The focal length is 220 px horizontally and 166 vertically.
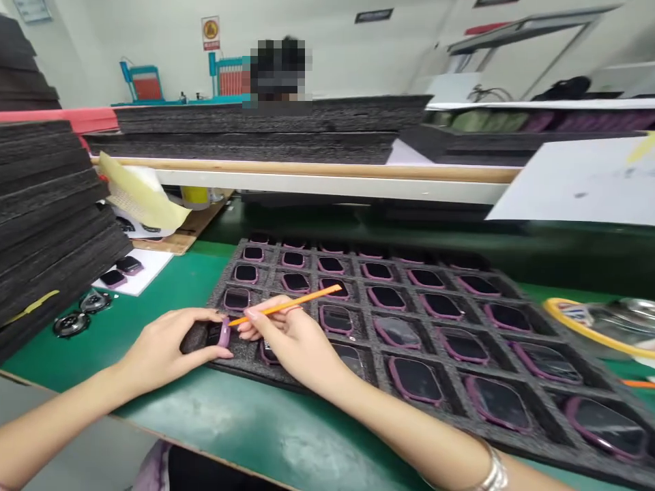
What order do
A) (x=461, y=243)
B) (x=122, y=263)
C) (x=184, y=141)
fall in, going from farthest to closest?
1. (x=461, y=243)
2. (x=122, y=263)
3. (x=184, y=141)

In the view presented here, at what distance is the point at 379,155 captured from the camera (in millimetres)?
308

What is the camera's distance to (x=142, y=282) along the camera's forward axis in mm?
296

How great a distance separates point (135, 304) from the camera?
0.270 metres

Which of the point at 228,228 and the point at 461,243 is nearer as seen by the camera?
the point at 228,228

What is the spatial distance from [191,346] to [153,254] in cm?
27.2

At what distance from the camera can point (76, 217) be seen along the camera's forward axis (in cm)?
20.4

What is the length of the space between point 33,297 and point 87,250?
117 millimetres

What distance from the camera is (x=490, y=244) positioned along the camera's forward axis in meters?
0.809

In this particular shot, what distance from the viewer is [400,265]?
488 millimetres

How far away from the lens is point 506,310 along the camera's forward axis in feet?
1.451

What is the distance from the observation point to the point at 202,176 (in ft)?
0.924

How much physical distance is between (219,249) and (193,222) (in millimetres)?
140

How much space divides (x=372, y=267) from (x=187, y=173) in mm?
376

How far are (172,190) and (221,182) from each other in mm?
311

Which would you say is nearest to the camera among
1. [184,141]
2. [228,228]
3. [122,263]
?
[184,141]

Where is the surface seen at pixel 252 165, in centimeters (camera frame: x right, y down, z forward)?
(-9.1, -14.4, 28.6)

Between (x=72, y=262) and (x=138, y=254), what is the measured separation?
138mm

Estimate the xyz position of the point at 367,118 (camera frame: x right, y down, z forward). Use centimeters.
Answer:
(3.5, -17.5, 27.6)

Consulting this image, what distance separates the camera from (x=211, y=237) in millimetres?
634

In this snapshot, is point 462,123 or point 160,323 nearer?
point 160,323

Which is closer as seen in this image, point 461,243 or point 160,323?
point 160,323

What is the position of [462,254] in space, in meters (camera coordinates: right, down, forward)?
(0.220, 0.023, 0.564)
